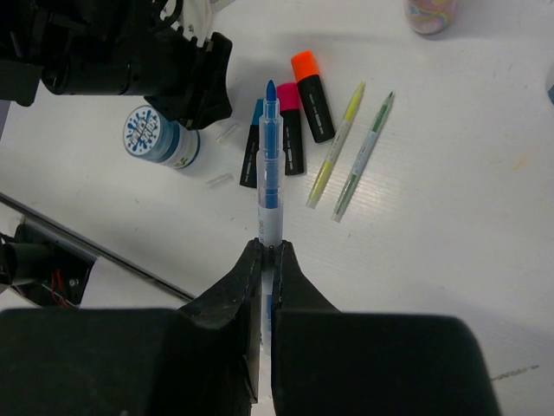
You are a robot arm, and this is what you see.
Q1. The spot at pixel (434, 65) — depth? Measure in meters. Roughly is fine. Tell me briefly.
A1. It's roughly 0.34 m from the lens.

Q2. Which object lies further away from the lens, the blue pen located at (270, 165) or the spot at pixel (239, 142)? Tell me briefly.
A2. The spot at pixel (239, 142) is more distant.

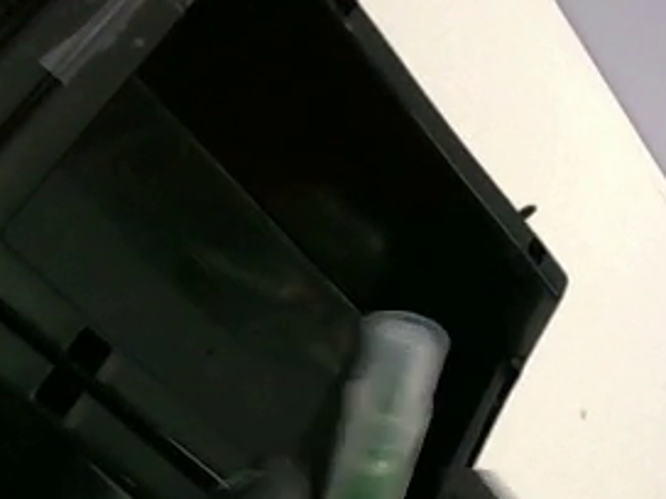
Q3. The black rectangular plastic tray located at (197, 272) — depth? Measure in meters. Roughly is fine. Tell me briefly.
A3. It's roughly 0.29 m from the lens.

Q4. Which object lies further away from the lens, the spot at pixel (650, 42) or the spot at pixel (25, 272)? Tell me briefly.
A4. The spot at pixel (650, 42) is more distant.

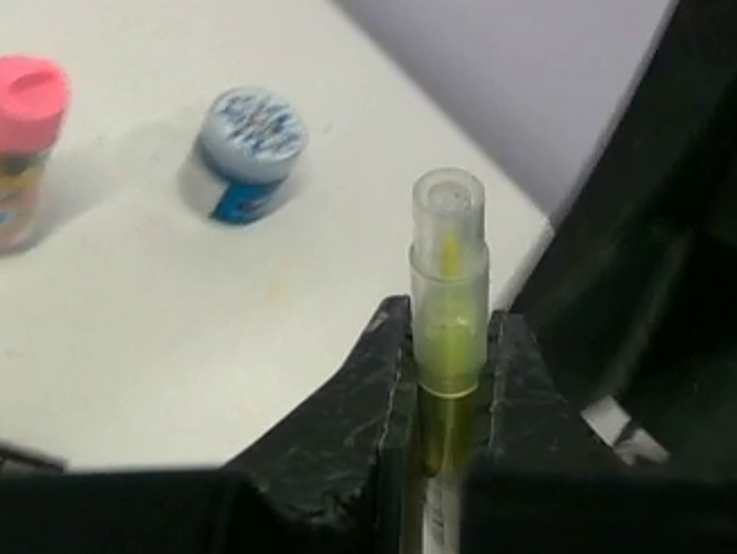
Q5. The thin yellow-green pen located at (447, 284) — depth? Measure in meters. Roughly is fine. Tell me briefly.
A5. It's roughly 0.11 m from the lens.

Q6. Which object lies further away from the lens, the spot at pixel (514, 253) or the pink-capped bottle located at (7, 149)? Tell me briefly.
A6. The spot at pixel (514, 253) is more distant.

